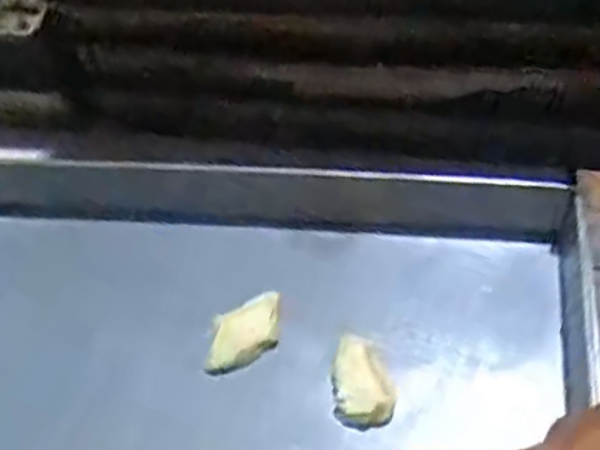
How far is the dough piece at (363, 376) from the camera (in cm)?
55.0
